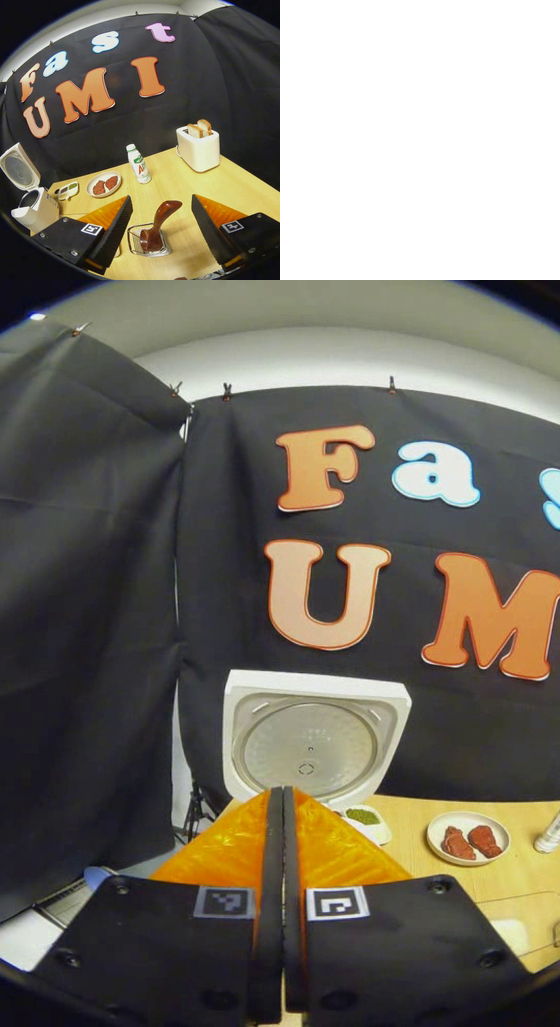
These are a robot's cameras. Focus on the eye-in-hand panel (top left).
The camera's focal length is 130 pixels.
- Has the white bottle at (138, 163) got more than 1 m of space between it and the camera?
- no
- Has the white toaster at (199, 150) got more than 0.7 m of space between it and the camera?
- no
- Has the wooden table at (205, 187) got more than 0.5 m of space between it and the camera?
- no
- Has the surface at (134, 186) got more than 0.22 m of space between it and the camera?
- yes
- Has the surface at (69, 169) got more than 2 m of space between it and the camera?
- no
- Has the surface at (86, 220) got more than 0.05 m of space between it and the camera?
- yes
